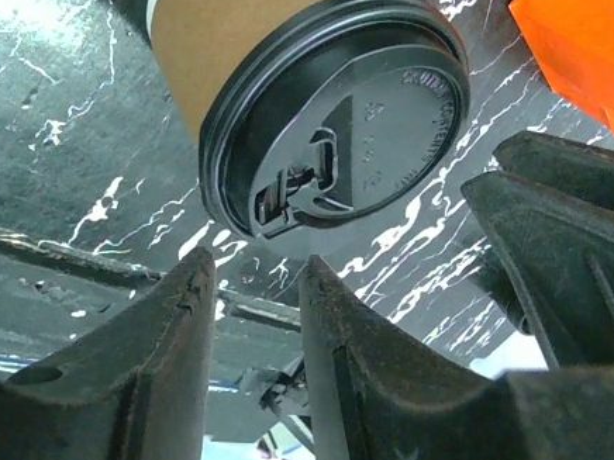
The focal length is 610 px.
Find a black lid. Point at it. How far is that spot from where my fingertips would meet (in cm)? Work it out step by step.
Where the fingertips would meet: pixel (253, 266), depth: about 14.9 cm
Black lid: pixel (338, 111), depth: about 16.5 cm
Forward = object depth - fingertip depth = 16.5 - 14.9 = 1.6 cm
Right of the fingertips: about 2.3 cm
Down from the fingertips: about -4.0 cm
Total distance = sqrt(forward^2 + right^2 + down^2) = sqrt(1.6^2 + 2.3^2 + (-4.0)^2) = 4.9 cm
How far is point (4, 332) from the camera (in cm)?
30.9
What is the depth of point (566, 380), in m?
0.033
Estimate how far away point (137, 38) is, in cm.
23.7
